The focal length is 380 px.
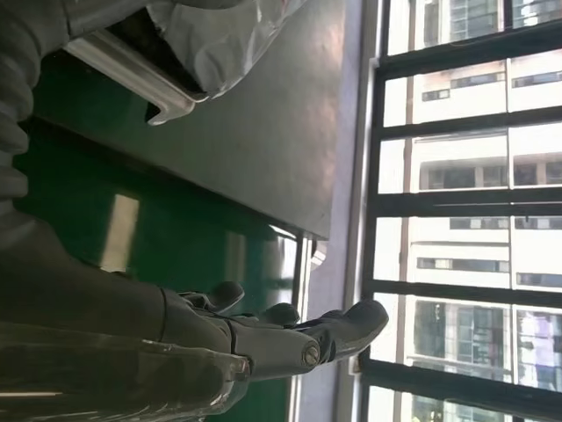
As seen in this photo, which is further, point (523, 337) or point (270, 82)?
point (523, 337)

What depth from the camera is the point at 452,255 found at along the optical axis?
259.3cm

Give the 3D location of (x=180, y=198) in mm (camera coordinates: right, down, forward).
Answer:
(-102, -13, 387)

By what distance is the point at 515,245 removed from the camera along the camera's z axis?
2.43 metres

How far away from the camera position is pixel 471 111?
2700 mm

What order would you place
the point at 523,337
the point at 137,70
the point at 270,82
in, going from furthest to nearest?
the point at 523,337
the point at 270,82
the point at 137,70

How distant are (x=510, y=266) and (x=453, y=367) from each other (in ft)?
2.49

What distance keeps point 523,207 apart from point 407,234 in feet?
2.48

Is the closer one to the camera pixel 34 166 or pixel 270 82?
pixel 34 166

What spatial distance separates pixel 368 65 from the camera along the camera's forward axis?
2982mm

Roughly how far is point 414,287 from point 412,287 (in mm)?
18

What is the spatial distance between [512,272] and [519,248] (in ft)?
0.53

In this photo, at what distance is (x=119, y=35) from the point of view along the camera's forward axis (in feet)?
0.69

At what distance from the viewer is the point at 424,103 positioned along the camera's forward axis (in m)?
2.87

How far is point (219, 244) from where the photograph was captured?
1.468 feet

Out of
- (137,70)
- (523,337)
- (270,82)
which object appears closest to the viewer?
(137,70)

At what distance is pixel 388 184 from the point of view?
288.1cm

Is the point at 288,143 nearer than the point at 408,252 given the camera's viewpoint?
Yes

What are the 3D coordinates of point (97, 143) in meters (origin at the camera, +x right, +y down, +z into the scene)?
(-0.135, -0.050, 0.280)

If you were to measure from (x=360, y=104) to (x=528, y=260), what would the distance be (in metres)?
1.61

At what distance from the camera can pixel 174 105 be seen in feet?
0.86

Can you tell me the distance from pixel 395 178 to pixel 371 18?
4.301ft

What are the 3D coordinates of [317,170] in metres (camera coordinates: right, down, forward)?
(0.059, -0.066, 0.608)
